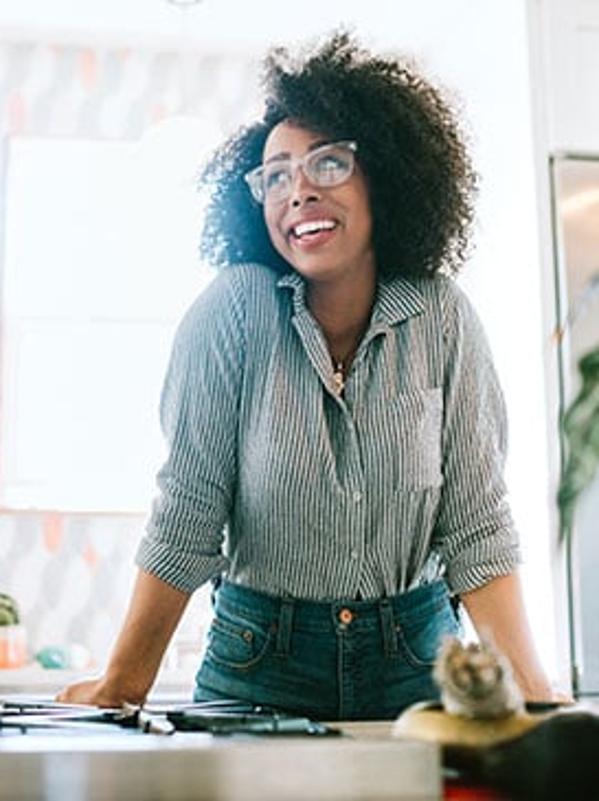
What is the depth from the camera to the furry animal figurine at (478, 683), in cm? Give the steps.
Edges: (433, 678), (513, 678)
True span across the view ≈ 5.3 cm
Apparent span = 513 − 433 = 80 px
Focal length ≈ 1130 px
Distance = focal length × true span ÷ apparent span = 1130 × 5.3 ÷ 80 = 74.9 cm
